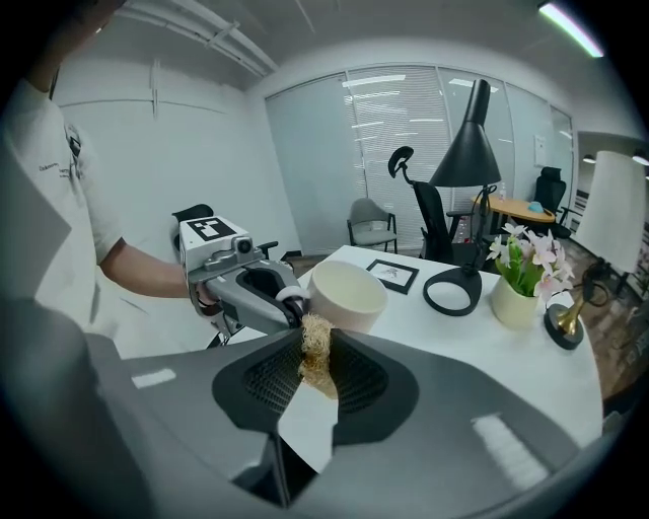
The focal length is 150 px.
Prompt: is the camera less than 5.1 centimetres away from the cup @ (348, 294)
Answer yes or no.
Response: no

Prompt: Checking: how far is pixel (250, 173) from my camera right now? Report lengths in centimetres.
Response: I'd estimate 157.0 centimetres.

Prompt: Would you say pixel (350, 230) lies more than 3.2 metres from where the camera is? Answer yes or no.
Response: no

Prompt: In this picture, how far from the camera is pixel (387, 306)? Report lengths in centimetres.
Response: I'd estimate 34.2 centimetres.

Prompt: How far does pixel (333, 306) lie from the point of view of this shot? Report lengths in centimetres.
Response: Its depth is about 11.4 centimetres.

